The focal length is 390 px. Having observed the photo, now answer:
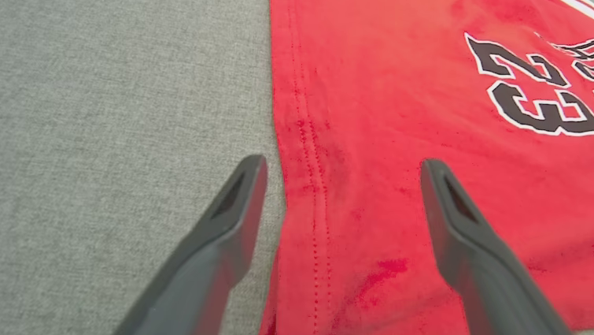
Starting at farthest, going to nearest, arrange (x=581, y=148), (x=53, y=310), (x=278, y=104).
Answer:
(x=581, y=148) → (x=278, y=104) → (x=53, y=310)

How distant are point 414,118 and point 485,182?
0.158ft

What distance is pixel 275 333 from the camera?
0.122 metres

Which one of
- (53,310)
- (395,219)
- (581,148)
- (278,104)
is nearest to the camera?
(53,310)

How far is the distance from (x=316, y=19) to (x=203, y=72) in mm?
84

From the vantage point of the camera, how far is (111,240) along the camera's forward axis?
0.470 feet

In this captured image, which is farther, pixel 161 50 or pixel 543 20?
pixel 543 20

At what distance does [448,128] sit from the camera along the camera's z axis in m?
0.200

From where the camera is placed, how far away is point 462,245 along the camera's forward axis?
7.2 centimetres

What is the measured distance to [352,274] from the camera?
0.135m

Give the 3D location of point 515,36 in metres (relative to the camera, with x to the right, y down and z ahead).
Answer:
(0.171, -0.102, 0.282)

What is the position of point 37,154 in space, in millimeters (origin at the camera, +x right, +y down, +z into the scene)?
(-101, -5, 155)

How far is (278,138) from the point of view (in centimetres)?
17.6

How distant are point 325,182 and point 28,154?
0.116m

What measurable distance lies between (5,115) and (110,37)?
0.062 metres

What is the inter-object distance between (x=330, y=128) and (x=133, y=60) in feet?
0.334

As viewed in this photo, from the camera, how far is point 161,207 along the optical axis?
0.153 metres

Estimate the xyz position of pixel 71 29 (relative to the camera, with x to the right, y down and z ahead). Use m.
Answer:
(-0.113, -0.069, 0.196)

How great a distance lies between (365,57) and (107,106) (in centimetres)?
13.7

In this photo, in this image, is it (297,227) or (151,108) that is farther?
(151,108)

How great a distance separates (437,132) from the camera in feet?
0.649

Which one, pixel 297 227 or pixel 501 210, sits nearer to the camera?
pixel 297 227

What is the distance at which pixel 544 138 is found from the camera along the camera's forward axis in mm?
212
